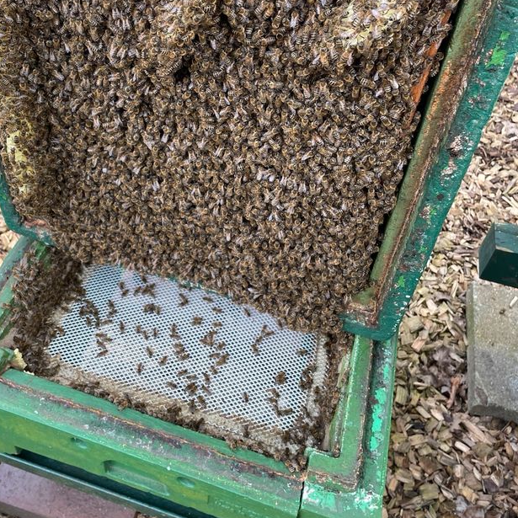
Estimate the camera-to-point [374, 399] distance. about 75.8cm
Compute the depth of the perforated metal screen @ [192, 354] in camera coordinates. about 86.0cm
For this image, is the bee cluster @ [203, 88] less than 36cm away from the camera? no
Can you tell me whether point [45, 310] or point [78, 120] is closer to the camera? point [78, 120]
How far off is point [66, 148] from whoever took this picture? about 77.3cm
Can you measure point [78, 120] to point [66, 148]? about 4.3cm
